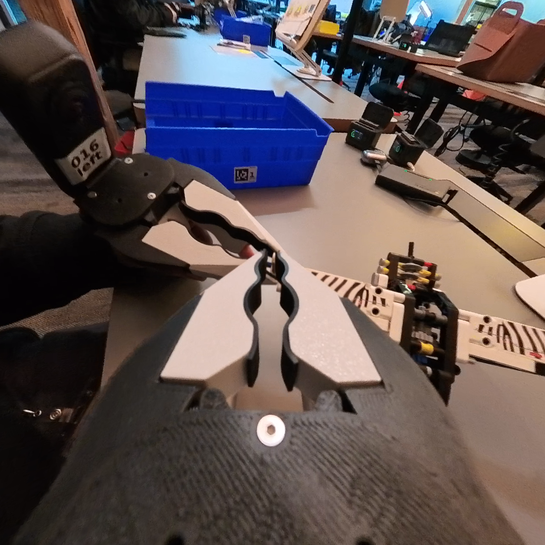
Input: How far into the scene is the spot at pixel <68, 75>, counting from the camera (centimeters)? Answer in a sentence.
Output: Seen from the camera, the spot at pixel <68, 75> lies at a depth of 11.3cm.
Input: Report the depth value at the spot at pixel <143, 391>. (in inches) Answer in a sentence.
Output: From where the picture was taken, the spot at pixel <143, 391> is about 2.4in away.
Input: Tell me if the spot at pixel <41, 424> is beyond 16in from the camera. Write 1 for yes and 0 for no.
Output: 0
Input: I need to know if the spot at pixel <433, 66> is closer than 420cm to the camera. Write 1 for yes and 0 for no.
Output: 1
